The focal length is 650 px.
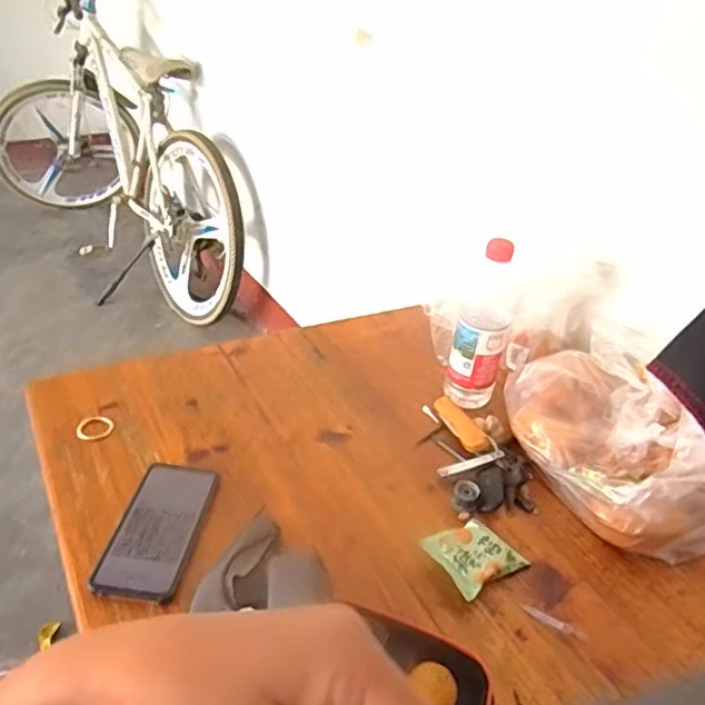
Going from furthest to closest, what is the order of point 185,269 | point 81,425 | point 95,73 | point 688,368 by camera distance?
1. point 95,73
2. point 185,269
3. point 81,425
4. point 688,368

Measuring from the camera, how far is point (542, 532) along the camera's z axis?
68.5 centimetres

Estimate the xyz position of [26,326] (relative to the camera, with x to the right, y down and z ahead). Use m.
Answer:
(-1.036, -0.083, 2.050)

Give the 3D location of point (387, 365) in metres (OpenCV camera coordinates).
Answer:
(0.050, 0.018, 0.920)

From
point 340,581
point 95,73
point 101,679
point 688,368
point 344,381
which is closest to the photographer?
point 101,679

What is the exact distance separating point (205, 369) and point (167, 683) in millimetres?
682

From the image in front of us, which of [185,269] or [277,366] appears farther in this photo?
[185,269]

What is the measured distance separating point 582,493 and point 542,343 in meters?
0.241

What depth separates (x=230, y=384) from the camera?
853mm

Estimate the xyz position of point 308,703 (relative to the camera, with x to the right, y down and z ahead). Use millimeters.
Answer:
(-14, 113, 209)

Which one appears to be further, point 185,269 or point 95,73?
point 95,73

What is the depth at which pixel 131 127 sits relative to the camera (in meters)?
2.469

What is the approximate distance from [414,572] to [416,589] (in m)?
0.020

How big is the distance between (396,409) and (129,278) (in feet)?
5.157

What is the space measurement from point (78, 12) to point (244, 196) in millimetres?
945

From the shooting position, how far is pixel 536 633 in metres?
0.584

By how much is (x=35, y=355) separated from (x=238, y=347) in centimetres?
125.7

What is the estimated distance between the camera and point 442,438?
0.793 meters

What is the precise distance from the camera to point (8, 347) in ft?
6.363

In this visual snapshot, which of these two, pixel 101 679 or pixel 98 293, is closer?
pixel 101 679

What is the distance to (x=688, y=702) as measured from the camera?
21.7 cm

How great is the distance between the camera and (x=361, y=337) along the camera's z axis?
98.4 centimetres

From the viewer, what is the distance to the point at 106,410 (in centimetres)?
79.1
